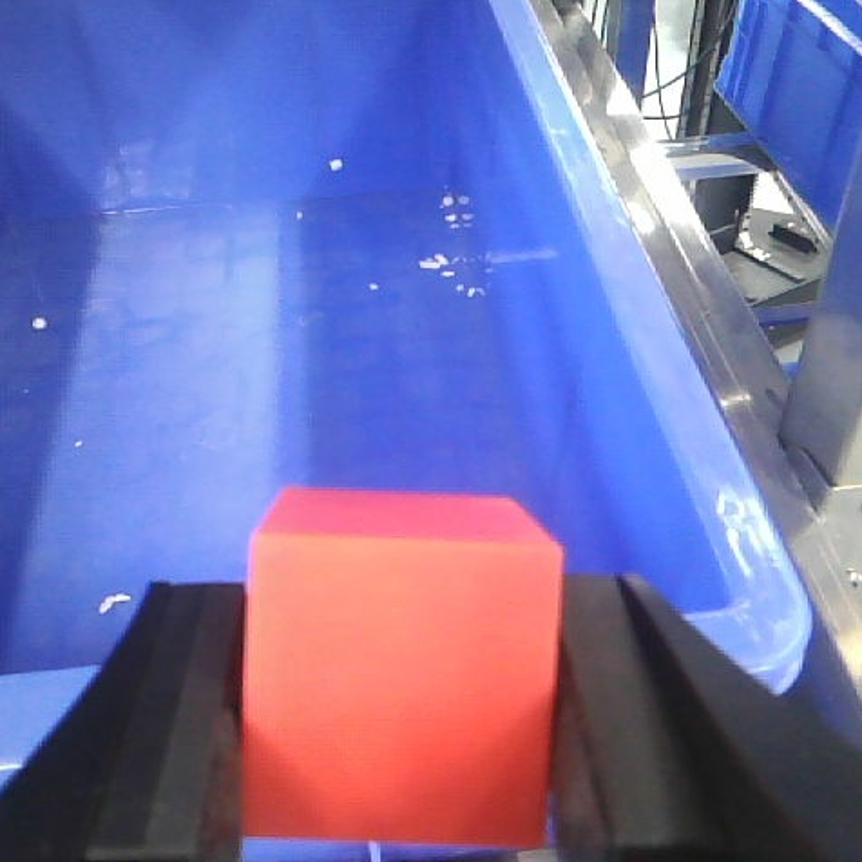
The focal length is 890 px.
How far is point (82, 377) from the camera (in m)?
0.510
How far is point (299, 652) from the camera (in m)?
0.095
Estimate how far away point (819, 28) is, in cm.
88.9
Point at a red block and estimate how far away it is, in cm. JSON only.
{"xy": [402, 663], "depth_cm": 9.5}
